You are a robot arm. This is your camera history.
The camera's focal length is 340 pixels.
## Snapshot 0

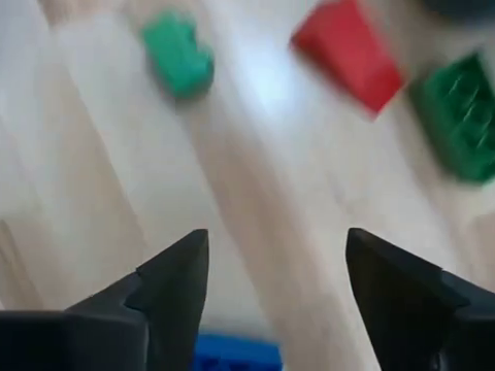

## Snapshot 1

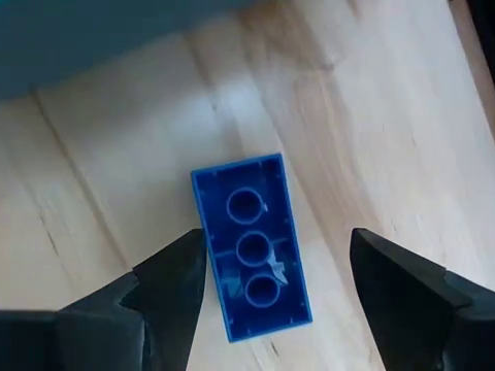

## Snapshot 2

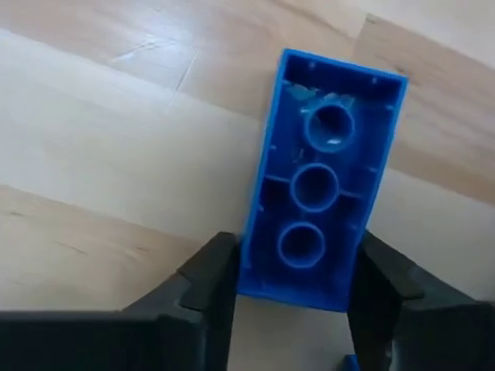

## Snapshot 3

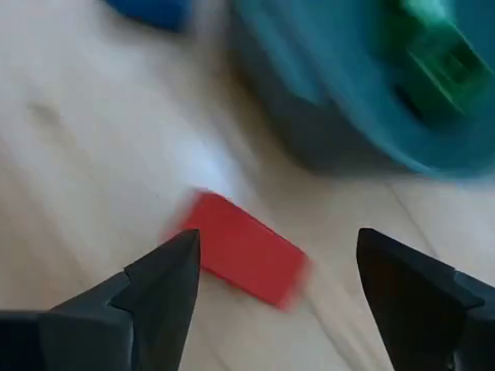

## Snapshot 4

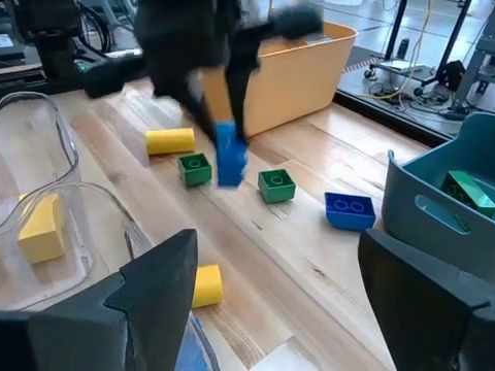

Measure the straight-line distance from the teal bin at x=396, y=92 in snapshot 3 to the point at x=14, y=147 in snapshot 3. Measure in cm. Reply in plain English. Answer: Close to 18.6 centimeters.
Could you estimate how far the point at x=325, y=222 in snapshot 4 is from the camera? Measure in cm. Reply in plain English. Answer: The point at x=325, y=222 in snapshot 4 sits about 34.0 centimeters away.
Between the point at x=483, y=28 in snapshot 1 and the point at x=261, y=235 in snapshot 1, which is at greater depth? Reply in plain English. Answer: My answer is the point at x=483, y=28 in snapshot 1.
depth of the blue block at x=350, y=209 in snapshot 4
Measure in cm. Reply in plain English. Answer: 32.9 centimeters or so.
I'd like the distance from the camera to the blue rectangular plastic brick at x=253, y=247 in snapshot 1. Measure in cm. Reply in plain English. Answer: I'd estimate 12.0 centimeters.
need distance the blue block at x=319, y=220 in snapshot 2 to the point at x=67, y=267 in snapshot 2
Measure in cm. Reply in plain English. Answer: I'd say 7.5 centimeters.
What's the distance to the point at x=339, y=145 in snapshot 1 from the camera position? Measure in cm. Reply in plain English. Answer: It's about 14.0 centimeters away.
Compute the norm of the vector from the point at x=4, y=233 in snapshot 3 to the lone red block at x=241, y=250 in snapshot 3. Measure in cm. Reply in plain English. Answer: approx 10.1 centimeters
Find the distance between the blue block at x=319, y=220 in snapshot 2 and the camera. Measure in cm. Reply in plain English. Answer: I'd say 8.8 centimeters.
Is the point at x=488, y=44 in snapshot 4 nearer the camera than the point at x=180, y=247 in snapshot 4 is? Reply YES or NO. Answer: NO
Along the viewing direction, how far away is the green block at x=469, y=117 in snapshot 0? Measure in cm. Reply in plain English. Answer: It's about 17.3 centimeters away.
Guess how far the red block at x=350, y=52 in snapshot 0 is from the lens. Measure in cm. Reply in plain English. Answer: About 16.6 centimeters from the camera.
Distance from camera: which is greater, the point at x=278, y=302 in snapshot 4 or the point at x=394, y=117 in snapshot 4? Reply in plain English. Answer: The point at x=394, y=117 in snapshot 4, by depth.
